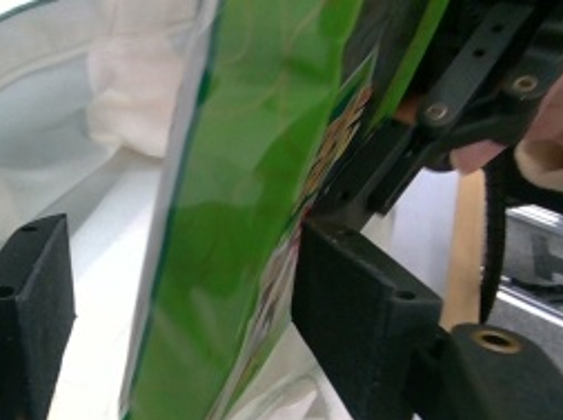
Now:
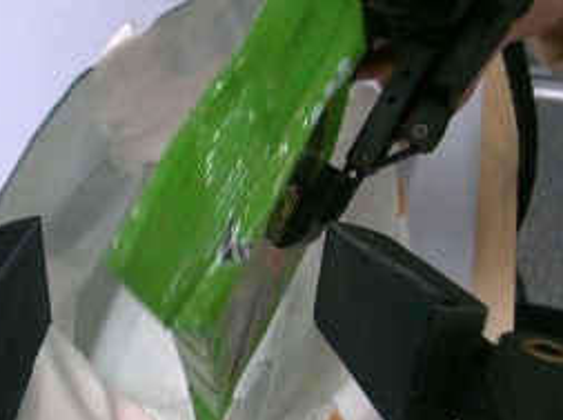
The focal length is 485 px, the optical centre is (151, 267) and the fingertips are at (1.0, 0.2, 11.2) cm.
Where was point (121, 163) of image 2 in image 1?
[96, 129]
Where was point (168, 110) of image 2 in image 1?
[161, 92]
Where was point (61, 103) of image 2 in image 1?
out of view
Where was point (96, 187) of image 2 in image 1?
[61, 138]
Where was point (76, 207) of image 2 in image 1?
[32, 143]
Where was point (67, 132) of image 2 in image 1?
[54, 41]
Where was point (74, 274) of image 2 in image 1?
[9, 200]
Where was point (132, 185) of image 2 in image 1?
[100, 158]
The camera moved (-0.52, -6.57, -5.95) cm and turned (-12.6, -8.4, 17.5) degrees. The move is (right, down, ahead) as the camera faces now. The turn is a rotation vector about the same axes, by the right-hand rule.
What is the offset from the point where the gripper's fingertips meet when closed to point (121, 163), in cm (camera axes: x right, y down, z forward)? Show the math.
In image 1: (96, 129)
Lens distortion: small
Corrected for the turn = (96, 129) rotated by (12.6, 8.4, -17.5) degrees = (106, 23)
Parallax in y = 23 - 163 = -140 px
Pixels from centre = 23 - 267 = -244 px
Depth = (focal length · move down - pixels from centre · move ahead) / parallax = (485 · (-6.57) - (-244) · (-5.95)) / (-140) = (-3186.45 - 1451.8) / (-140) = -4638.25 / (-140) = 33.1 cm
Right of the camera = (x - centre x) · depth / focal length = (121 - 151) · 33.1 / 485 = -2.0 cm
Down from the camera = (y - centre y) · depth / focal length = (163 - 267) · 33.1 / 485 = -7.1 cm
From the fingertips = (right, down, depth) - fingertips = (-2.0, -7.1, 33.1) - (1.0, 0.2, 11.2) = (-3.0, -7.3, 21.9) cm
Between the fingers? no
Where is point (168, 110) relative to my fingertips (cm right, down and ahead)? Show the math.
In image 1: (161, 92)
Lens distortion: small
Corrected for the turn = (161, 92) rotated by (12.6, 8.4, -17.5) degrees = (160, -47)
Parallax in y = -47 - 110 = -157 px
Pixels from centre = -47 - 267 = -314 px
Depth = (focal length · move down - pixels from centre · move ahead) / parallax = (485 · (-6.57) - (-314) · (-5.95)) / (-157) = (-3186.45 - 1868.3) / (-157) = -5054.75 / (-157) = 32.2 cm
Right of the camera = (x - centre x) · depth / focal length = (168 - 151) · 32.2 / 485 = 1.1 cm
Down from the camera = (y - centre y) · depth / focal length = (110 - 267) · 32.2 / 485 = -10.4 cm
From the fingertips = (right, down, depth) - fingertips = (1.1, -10.4, 32.2) - (1.0, 0.2, 11.2) = (0.1, -10.6, 21.0) cm
Between the fingers? no
